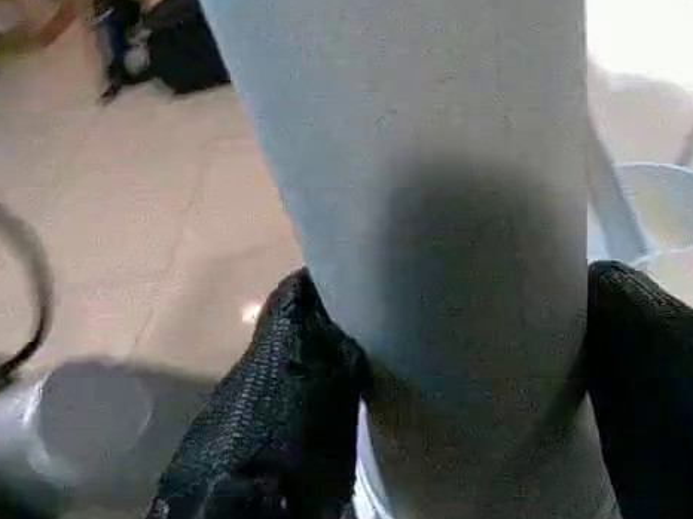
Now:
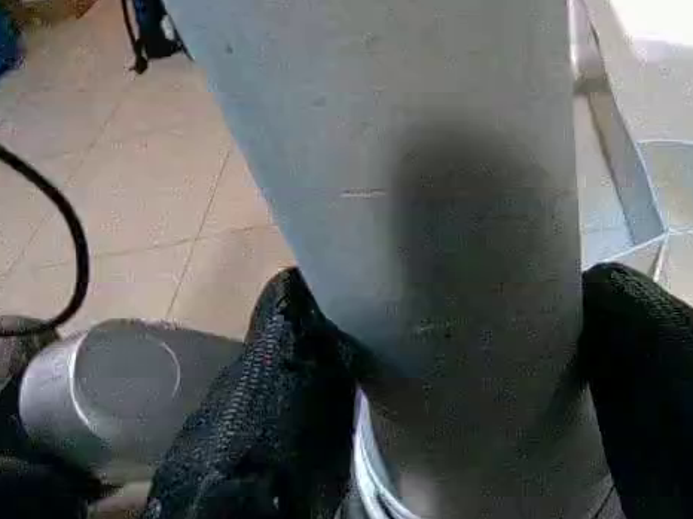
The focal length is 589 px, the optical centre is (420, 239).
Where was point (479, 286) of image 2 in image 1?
moved
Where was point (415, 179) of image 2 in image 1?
moved
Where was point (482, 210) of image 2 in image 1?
moved
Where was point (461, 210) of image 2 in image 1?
moved
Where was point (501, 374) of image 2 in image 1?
moved
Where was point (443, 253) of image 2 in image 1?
moved
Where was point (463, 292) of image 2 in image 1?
moved
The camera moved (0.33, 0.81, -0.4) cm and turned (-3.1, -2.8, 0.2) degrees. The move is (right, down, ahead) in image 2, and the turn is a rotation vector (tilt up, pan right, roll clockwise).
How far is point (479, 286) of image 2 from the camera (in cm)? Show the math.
Match in image 1: it moved, so can't triangulate
Depth by eye: about 7.8 cm
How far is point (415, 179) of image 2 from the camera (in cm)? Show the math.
Match in image 1: it moved, so can't triangulate
Depth by eye: about 6.9 cm
